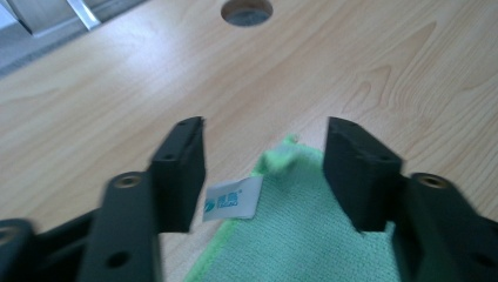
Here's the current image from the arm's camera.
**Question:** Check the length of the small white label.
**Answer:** 0.031 meters

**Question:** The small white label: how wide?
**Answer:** 0.021 meters

